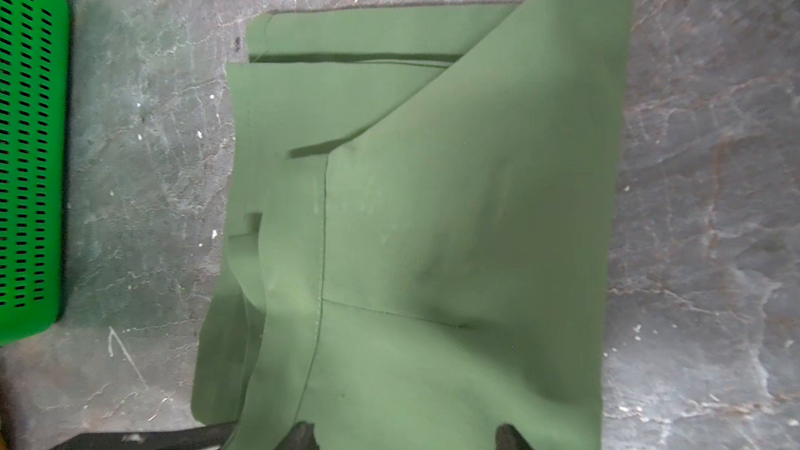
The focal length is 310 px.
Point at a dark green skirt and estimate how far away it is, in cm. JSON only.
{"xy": [436, 269], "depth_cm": 14.5}
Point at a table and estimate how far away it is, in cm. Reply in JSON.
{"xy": [727, 219], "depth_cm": 11.9}
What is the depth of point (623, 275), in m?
0.13
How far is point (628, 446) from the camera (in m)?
0.13
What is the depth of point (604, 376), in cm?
13.5
